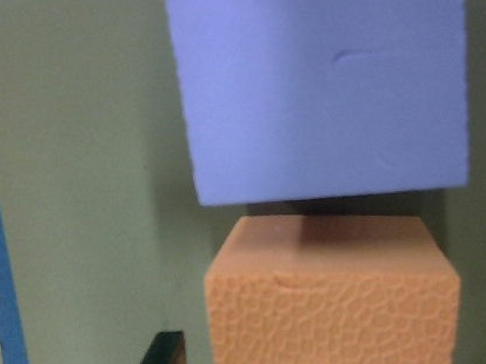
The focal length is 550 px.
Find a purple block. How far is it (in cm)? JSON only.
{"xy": [319, 40], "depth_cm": 11.5}
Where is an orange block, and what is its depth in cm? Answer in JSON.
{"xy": [332, 309], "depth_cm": 13.2}
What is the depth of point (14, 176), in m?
0.187
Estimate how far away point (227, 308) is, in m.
0.134
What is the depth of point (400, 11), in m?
0.113
